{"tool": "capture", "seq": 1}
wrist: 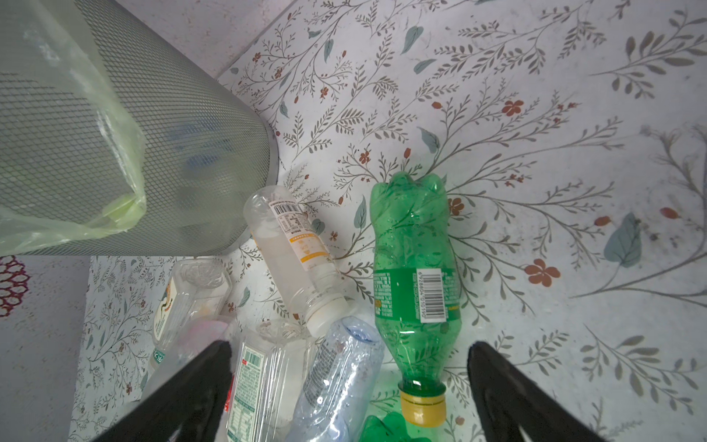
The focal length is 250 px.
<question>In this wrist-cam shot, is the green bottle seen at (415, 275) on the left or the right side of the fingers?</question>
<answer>right</answer>
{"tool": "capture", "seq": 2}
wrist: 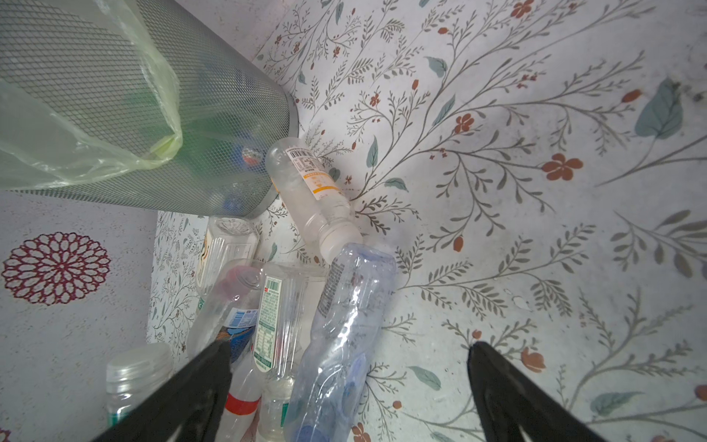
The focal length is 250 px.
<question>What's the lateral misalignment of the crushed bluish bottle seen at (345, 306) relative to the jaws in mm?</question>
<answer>left by 3</answer>
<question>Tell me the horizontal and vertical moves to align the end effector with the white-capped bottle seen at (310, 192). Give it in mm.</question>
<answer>left by 36, then up by 1</answer>
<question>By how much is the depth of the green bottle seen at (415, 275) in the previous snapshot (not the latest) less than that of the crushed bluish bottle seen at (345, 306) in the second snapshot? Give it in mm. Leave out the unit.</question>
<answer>24</answer>
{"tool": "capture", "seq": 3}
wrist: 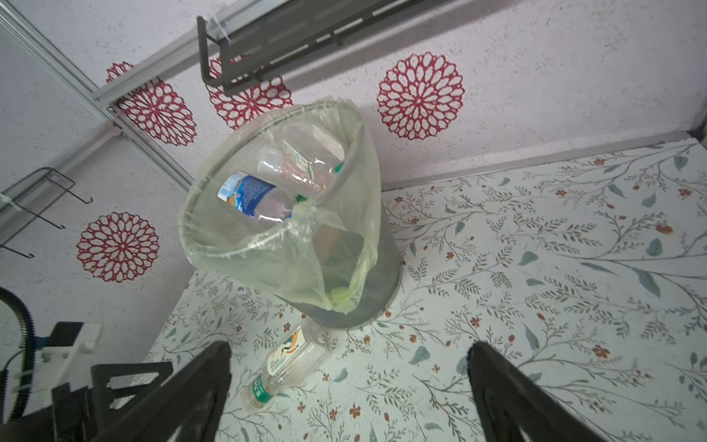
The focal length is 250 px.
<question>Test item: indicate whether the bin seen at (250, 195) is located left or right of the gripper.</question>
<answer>left</answer>
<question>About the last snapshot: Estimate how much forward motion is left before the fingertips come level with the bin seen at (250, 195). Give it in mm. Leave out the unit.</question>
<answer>233</answer>
